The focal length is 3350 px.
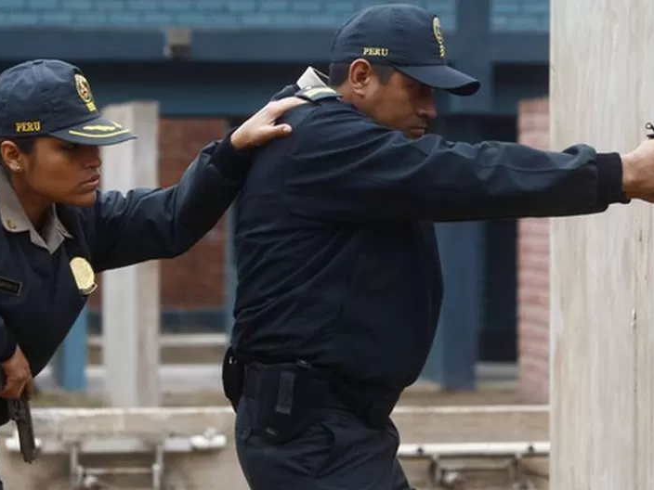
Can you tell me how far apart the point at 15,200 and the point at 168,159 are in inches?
1236

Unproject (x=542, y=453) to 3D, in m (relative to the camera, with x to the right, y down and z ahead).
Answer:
(1.10, 1.06, 17.00)

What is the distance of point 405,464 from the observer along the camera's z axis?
1647cm

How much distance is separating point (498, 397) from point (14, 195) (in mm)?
21163

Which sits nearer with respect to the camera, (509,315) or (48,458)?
(48,458)

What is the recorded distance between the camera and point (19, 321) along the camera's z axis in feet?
29.1

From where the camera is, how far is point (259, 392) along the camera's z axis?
339 inches

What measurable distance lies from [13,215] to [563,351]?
3285 mm

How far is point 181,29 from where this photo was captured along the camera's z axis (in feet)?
93.8

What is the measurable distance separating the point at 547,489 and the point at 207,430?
69.8 inches

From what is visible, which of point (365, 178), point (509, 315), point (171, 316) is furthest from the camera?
point (171, 316)

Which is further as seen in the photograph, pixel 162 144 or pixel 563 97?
pixel 162 144

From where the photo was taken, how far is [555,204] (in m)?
8.14

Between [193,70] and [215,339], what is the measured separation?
10.4 metres

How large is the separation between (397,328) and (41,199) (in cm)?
116

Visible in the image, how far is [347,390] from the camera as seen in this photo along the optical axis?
8.49 m

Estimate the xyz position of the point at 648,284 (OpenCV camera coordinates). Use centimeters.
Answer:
(95, 12, 984)

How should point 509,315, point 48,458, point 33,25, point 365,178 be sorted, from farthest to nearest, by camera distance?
point 509,315, point 33,25, point 48,458, point 365,178

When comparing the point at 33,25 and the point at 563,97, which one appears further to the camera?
the point at 33,25

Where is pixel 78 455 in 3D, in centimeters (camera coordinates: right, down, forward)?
(-125, 106, 1687)

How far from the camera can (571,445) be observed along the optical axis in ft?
37.5

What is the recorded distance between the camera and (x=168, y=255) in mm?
9914

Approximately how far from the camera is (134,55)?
28.9 meters
